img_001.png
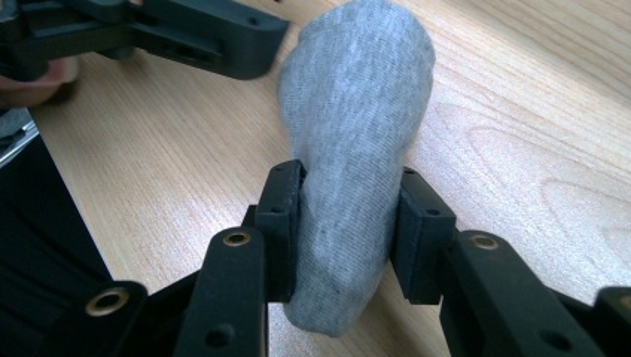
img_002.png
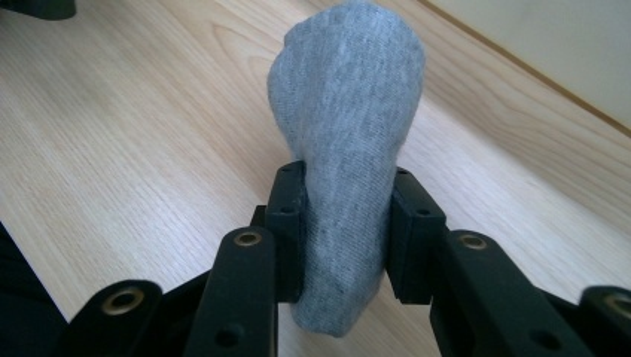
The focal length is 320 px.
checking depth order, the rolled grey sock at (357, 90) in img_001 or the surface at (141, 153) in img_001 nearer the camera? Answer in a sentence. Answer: The nearer to the camera, of the rolled grey sock at (357, 90) in img_001 and the surface at (141, 153) in img_001, is the rolled grey sock at (357, 90) in img_001.
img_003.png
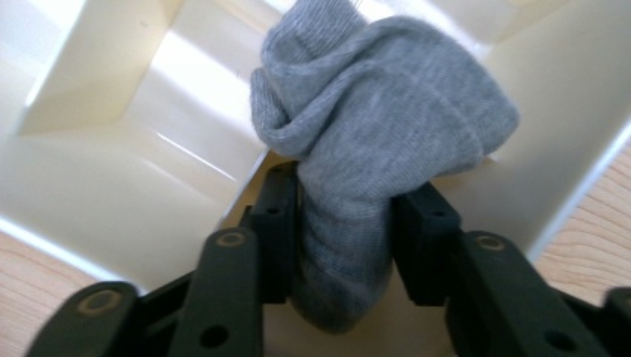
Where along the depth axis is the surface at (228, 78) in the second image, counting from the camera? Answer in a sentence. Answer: The distance between the lens and the surface at (228, 78) in the second image is 16.3 cm.
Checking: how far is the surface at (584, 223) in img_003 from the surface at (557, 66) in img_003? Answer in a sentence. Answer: The distance from the surface at (584, 223) in img_003 to the surface at (557, 66) in img_003 is 10.2 cm.
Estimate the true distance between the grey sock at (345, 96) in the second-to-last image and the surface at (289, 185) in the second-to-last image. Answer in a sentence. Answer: Between the grey sock at (345, 96) in the second-to-last image and the surface at (289, 185) in the second-to-last image, the distance is 2.6 cm.
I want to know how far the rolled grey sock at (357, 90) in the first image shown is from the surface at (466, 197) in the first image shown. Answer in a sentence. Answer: The straight-line distance between the rolled grey sock at (357, 90) in the first image shown and the surface at (466, 197) in the first image shown is 6.1 cm.
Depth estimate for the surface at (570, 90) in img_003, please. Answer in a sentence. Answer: Relative to the camera, the surface at (570, 90) in img_003 sits at a depth of 8.2 cm.
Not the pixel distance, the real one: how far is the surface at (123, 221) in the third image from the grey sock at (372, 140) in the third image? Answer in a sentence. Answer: As the crow flies, the surface at (123, 221) in the third image to the grey sock at (372, 140) in the third image is 6.6 cm.
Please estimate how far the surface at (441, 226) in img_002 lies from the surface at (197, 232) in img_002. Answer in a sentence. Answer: The real-world distance between the surface at (441, 226) in img_002 and the surface at (197, 232) in img_002 is approximately 10.5 cm.
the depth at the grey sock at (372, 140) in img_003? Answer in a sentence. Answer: The distance from the camera to the grey sock at (372, 140) in img_003 is 7.6 cm.
